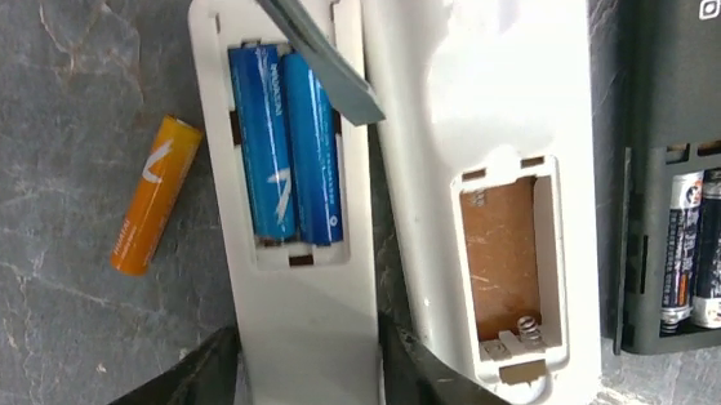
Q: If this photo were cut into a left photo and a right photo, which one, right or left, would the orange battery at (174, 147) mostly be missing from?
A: right
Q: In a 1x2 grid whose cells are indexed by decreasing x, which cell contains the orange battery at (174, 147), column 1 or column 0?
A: column 1
